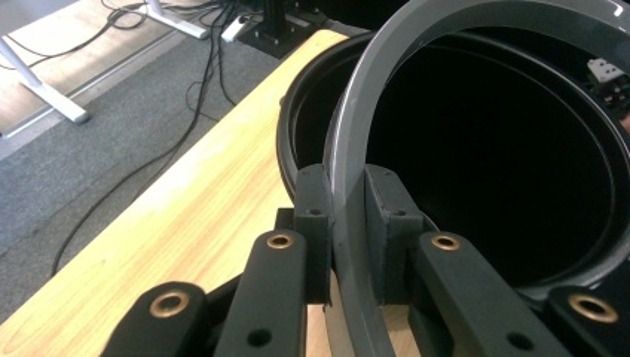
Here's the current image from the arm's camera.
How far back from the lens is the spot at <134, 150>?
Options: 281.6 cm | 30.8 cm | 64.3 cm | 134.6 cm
134.6 cm
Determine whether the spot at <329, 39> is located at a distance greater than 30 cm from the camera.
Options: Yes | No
Yes
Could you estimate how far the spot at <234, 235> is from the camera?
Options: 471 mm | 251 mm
471 mm
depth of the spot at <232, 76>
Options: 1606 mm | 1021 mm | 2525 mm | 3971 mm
1606 mm
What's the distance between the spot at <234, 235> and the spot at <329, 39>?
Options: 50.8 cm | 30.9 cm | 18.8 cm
50.8 cm
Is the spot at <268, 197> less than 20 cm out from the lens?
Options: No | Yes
No
